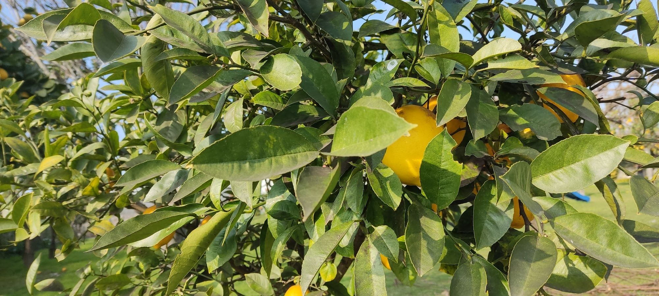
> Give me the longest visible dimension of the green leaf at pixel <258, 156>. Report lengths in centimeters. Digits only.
8.2
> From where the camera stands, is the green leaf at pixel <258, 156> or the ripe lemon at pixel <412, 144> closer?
green leaf
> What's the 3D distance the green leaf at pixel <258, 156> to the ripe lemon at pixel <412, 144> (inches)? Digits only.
7.9
